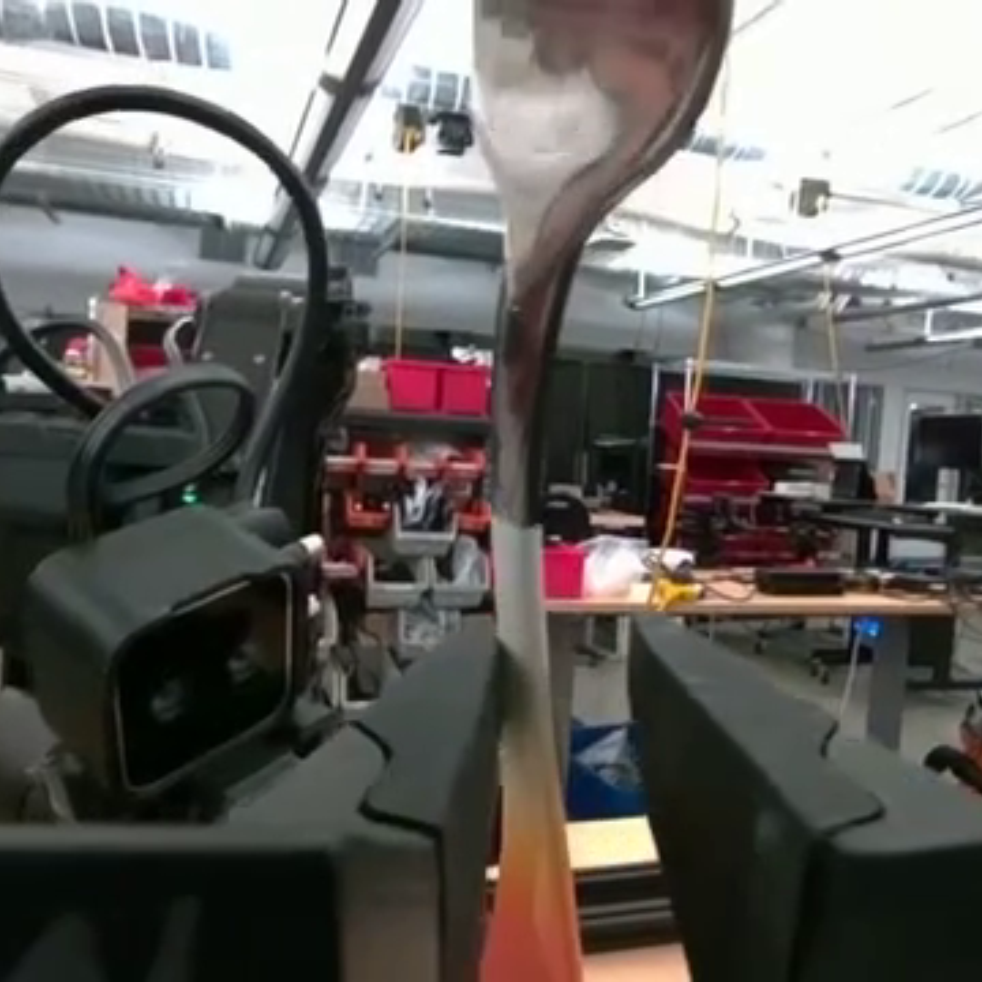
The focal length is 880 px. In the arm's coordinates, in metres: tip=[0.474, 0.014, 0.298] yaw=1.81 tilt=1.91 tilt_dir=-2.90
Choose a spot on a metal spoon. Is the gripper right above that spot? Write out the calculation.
Metal spoon: at (538, 304)
Spot straight below the gripper: (551, 884)
Gap right in the image ≈ -0.005 m
Gap up in the image ≈ -0.011 m (as if seen from straight overhead; perspective puts the point's pixel above the landing spot)
Image right, in the arm's axes = (cos(yaw), sin(yaw)) = (cos(1.81), sin(1.81)) = (-0.237, 0.972)
Image up, in the arm's axes = (-sin(yaw), cos(yaw)) = (-0.972, -0.237)
Move = gap right · image right + gap up · image up = -0.005 · (-0.237, 0.972) + (-0.011) · (-0.972, -0.237) = (0.012, -0.002) m
Target = tip + move = (0.474, 0.014) + (0.012, -0.002) = (0.486, 0.012) m
Length of the move = √(0.012² + (-0.002)²) = 0.012 m
Lined up (within 0.02 m)? 0.012 < 0.02, so yes
